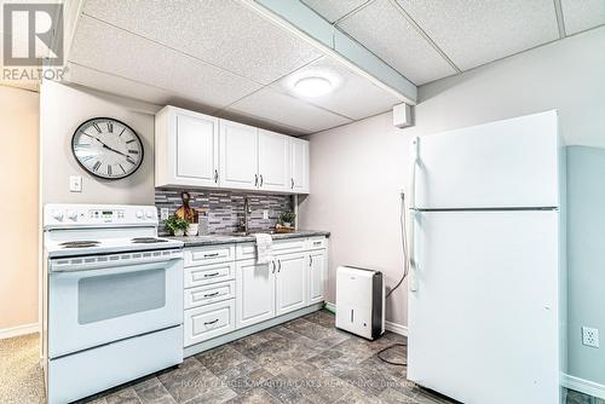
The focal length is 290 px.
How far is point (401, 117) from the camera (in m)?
2.670
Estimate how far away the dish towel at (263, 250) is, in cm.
275.2
